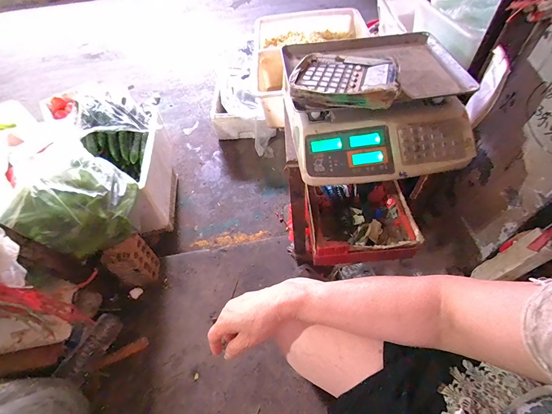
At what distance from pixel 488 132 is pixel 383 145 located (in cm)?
33.5

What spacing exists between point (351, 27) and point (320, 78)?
0.723 m

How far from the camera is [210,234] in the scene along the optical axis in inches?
45.59

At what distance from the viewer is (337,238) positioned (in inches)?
28.25

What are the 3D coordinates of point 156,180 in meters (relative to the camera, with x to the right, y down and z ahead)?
(-0.424, -0.095, 1.009)

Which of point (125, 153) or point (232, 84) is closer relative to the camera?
point (125, 153)

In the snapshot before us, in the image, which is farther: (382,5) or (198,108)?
(198,108)

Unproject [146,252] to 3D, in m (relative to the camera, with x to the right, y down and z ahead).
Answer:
(-0.393, 0.137, 0.863)

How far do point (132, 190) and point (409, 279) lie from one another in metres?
0.748

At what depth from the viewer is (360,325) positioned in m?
0.363

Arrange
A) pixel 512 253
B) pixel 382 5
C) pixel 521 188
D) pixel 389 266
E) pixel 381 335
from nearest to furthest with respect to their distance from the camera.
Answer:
pixel 381 335, pixel 512 253, pixel 521 188, pixel 389 266, pixel 382 5

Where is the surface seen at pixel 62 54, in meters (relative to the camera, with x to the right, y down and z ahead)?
(-1.422, -1.014, 1.899)

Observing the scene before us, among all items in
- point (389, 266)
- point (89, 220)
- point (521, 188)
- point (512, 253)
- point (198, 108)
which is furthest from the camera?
point (198, 108)

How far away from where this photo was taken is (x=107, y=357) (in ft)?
2.582

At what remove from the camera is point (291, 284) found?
0.401 m

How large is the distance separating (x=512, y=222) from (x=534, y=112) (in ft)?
0.775

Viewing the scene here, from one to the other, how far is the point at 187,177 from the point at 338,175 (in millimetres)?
971

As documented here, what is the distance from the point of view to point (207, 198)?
124.3cm

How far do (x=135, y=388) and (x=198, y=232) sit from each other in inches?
21.98

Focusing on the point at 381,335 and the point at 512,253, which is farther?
the point at 512,253

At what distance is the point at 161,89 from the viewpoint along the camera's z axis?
5.510ft

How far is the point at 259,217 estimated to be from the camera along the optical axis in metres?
1.182

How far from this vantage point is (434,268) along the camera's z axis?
80.8cm
